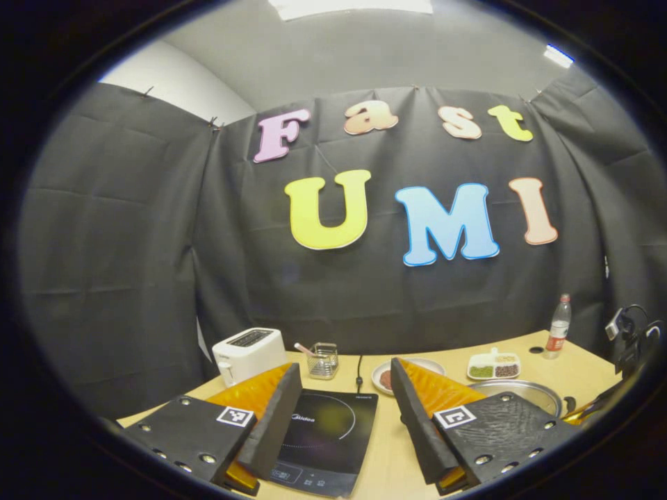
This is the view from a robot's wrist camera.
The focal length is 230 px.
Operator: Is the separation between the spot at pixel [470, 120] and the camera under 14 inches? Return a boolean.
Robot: false
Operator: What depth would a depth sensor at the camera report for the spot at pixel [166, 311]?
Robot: The camera is 27.5 inches from the spot at pixel [166, 311].
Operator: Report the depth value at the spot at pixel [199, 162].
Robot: I'd say 39.4 inches.
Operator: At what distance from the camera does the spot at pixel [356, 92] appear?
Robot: 36.1 inches or so.
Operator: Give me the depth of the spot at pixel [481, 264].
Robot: Its depth is about 27.0 inches.
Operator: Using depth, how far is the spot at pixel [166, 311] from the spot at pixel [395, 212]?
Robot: About 40.7 inches, straight-line.
